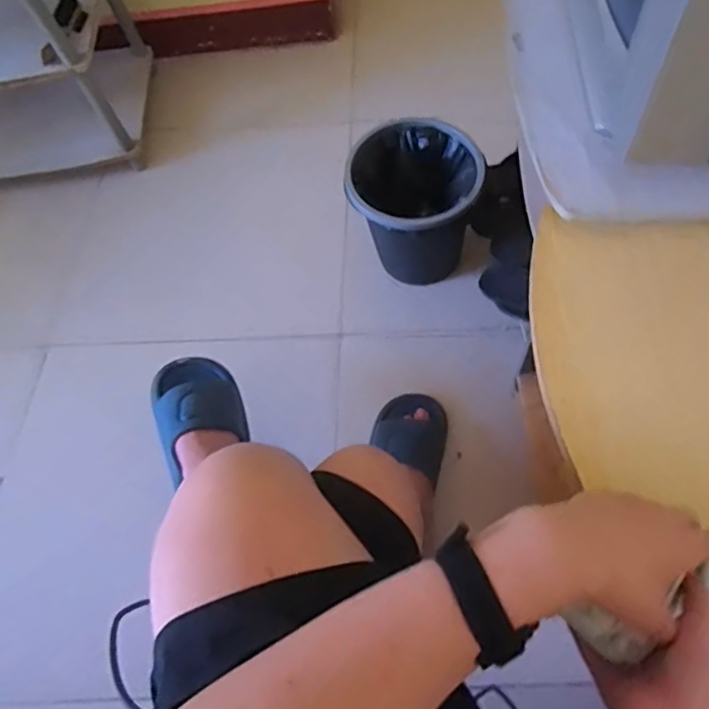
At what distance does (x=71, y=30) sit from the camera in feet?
3.97

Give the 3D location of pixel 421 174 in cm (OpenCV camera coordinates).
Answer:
(12.5, -33.5, 107.2)

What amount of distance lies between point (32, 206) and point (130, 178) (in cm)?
22.0

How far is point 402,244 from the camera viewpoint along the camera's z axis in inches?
45.82

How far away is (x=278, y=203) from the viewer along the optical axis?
4.436 ft

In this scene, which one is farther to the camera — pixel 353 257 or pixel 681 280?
pixel 353 257

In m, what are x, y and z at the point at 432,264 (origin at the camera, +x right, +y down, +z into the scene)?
(0.159, -0.182, 1.182)

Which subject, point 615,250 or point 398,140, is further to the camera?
point 398,140

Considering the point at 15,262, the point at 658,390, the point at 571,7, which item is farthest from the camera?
the point at 15,262

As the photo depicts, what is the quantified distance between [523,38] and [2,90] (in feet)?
3.38

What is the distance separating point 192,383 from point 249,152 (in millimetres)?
697

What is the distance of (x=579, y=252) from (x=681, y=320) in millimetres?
127

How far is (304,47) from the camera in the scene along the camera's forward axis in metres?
1.55

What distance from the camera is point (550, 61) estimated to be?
26.92 inches

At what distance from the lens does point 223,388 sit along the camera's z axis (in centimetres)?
96.0

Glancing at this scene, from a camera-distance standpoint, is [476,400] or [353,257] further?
[353,257]

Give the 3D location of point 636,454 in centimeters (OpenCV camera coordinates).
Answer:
(27.2, 9.6, 55.9)

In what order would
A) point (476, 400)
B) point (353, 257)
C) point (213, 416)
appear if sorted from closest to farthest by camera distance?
point (213, 416)
point (476, 400)
point (353, 257)

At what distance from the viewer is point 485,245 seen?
1145 millimetres

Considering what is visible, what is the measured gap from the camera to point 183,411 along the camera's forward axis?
0.93m

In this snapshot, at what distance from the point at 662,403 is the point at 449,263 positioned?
66.2 cm

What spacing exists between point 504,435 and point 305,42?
1.19 m

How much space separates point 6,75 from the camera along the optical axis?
117.6 centimetres
